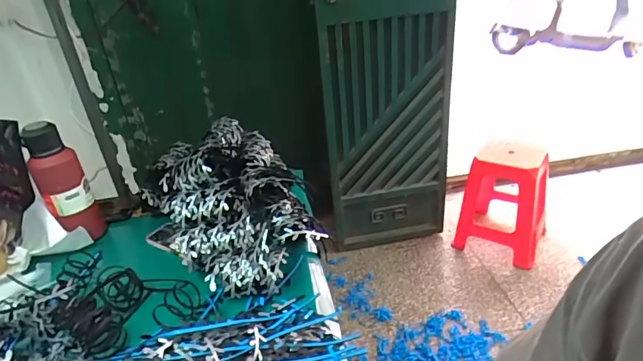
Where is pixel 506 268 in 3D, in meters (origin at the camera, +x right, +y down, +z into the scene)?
(0.810, 0.384, 1.900)

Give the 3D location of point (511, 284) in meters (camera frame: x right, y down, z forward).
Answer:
(0.794, 0.436, 1.809)

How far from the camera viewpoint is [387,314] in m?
1.698

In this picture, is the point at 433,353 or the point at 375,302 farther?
the point at 375,302

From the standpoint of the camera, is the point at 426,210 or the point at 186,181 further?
the point at 426,210

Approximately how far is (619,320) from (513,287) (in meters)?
1.735

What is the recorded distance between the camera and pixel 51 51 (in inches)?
58.98

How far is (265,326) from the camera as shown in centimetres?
71.2

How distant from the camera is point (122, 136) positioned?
1.889 meters

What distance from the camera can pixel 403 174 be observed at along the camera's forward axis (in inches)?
77.06

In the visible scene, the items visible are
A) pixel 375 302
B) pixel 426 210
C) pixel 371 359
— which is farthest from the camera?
pixel 426 210

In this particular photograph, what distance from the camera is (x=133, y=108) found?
1.856 meters

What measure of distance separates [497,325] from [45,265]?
148.0 cm

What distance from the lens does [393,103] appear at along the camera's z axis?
1.902m

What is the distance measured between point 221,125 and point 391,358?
3.299ft

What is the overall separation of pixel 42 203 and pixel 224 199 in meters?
0.411

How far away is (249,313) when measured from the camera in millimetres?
782

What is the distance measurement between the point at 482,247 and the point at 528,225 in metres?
0.248

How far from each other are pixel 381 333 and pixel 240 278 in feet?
3.227

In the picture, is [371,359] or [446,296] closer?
[371,359]

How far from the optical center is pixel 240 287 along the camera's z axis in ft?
2.651

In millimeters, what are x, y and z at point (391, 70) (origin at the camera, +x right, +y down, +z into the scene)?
(326, -510, 2014)

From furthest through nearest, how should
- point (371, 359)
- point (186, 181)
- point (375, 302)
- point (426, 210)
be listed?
point (426, 210) → point (375, 302) → point (371, 359) → point (186, 181)
